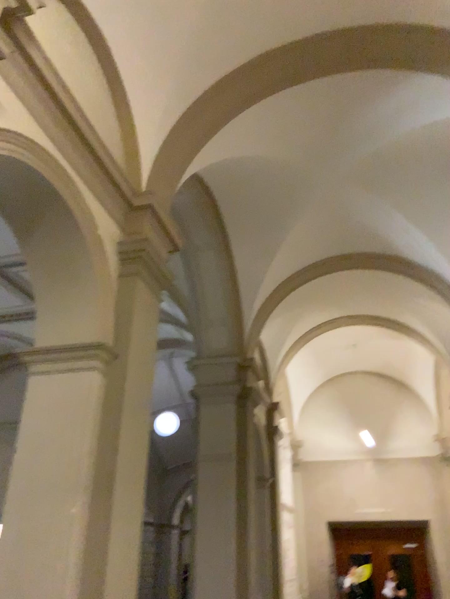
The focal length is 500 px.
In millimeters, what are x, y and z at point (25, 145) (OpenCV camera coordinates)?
(-1298, -993, 3260)

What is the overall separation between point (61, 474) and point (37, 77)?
2.71 meters

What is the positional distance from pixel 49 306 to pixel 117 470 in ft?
4.62

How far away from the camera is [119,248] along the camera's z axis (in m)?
4.30

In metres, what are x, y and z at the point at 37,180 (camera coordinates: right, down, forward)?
(-1.30, -0.81, 3.45)

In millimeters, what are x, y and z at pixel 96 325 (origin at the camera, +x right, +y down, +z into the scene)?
(-1034, 218, 4004)

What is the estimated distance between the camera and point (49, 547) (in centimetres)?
329

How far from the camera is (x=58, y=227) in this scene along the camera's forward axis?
12.7 feet

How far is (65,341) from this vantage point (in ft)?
13.2

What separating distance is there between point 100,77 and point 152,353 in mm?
2539

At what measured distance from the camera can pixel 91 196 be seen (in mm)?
4035

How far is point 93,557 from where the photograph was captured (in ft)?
11.1

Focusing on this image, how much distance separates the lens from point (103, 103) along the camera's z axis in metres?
4.55

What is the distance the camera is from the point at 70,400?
3762mm

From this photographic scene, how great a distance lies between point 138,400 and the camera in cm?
409
